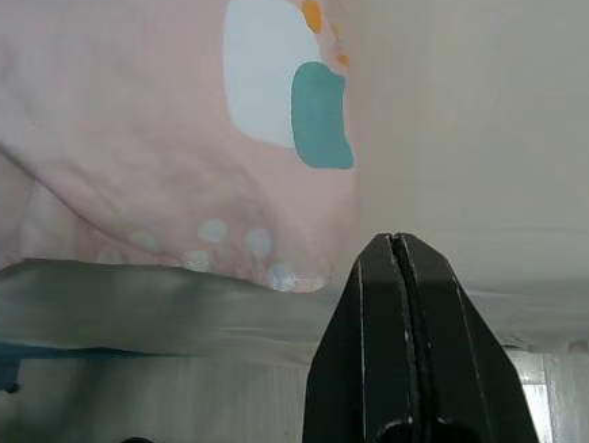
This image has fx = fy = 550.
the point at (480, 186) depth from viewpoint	31.4 centimetres
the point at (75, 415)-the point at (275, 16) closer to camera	the point at (275, 16)
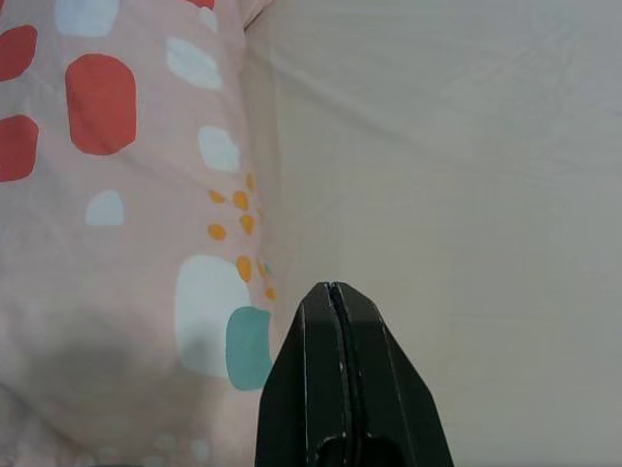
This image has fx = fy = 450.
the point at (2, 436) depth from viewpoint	25.1 centimetres
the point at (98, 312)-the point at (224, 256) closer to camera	the point at (98, 312)
